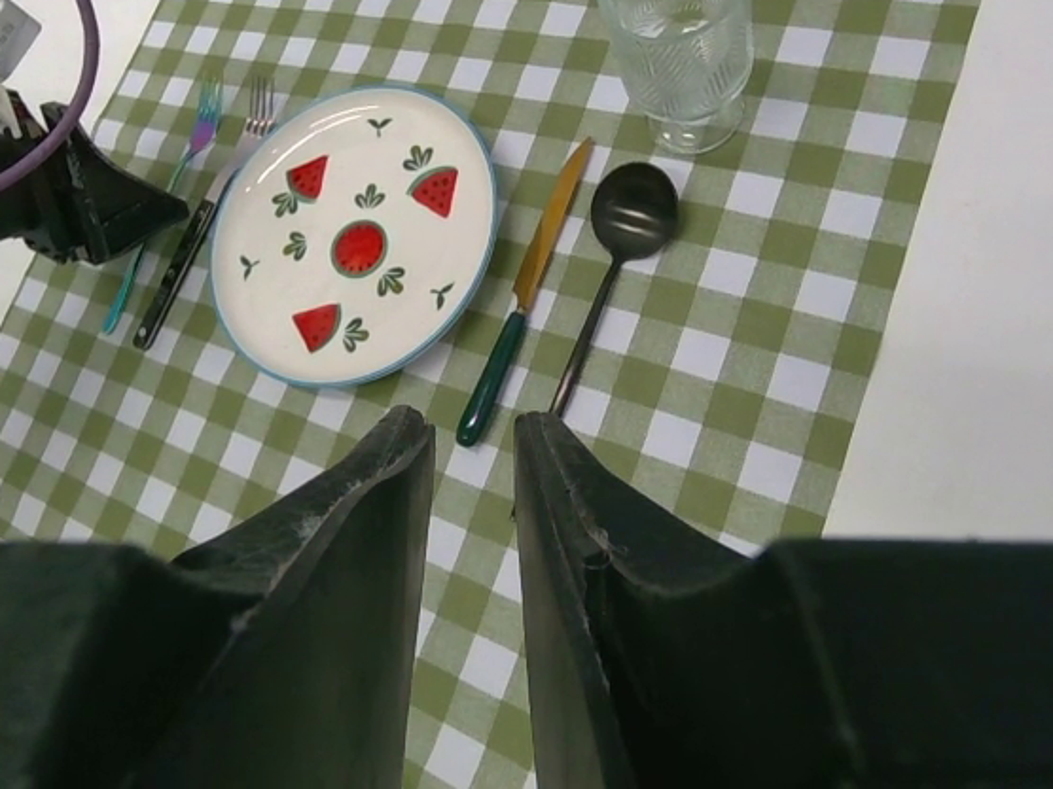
Question: After flipping this image so top swaps with bottom, is the iridescent fork at pixel column 213, row 89 on the right or left?
A. right
B. left
Answer: B

Question: Which way must the camera pan, right or left, for the plate at pixel column 356, row 229 to leave the frame without ever passing the middle?
A. left
B. right
Answer: B

